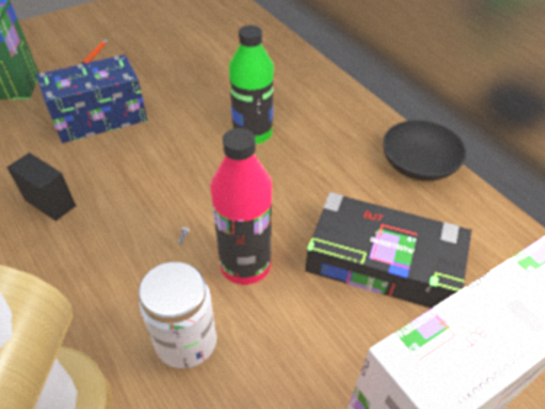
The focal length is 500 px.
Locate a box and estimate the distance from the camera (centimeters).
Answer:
(42,187), 60.8 centimeters

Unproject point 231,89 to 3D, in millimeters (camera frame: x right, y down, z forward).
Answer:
(-55, -154, 706)

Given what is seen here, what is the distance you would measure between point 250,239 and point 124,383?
197 millimetres

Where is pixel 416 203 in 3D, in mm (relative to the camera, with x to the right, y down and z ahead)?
(196, 0, 679)

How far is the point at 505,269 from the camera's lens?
332mm

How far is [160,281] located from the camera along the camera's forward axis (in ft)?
1.51

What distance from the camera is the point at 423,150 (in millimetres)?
746

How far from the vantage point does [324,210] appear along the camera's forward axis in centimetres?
60.6

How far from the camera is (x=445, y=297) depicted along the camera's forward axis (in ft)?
1.78

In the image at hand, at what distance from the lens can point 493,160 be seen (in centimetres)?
75.2

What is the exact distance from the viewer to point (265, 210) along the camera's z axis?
507 mm

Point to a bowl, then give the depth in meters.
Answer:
[423,150], 0.746 meters

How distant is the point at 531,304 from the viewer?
313mm
